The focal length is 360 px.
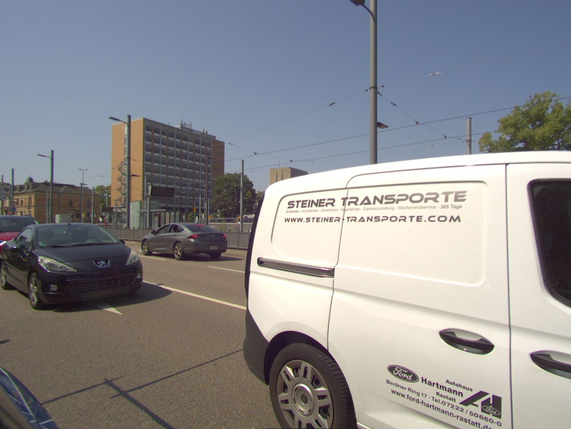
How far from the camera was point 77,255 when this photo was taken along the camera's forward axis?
6.09m

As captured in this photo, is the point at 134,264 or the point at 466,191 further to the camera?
the point at 134,264

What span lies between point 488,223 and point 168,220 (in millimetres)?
43615

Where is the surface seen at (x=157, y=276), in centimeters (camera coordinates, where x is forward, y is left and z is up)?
(965, 340, -160)

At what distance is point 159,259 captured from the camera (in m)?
14.6

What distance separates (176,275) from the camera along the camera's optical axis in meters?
9.81

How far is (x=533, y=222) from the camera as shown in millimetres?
1449

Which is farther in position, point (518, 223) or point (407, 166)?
point (407, 166)

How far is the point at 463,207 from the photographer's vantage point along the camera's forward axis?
1.60 m

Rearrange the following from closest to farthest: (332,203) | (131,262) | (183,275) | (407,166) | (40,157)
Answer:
1. (407,166)
2. (332,203)
3. (131,262)
4. (183,275)
5. (40,157)

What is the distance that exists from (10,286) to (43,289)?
2.97 m

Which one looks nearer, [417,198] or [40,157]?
[417,198]

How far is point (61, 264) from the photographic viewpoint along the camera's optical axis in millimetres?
6079

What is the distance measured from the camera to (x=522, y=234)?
4.68ft

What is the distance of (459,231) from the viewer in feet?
5.18

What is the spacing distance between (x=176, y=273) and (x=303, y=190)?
8466 millimetres

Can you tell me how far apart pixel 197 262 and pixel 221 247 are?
106 centimetres

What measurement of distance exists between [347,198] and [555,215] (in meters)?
1.08

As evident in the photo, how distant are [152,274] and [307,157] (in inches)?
336

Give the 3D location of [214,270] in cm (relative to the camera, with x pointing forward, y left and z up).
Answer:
(1109, 217, -166)

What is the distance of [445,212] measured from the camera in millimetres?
1761

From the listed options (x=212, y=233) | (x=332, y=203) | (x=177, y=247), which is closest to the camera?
(x=332, y=203)

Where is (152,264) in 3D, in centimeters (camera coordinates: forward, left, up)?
(1268, 465, -169)
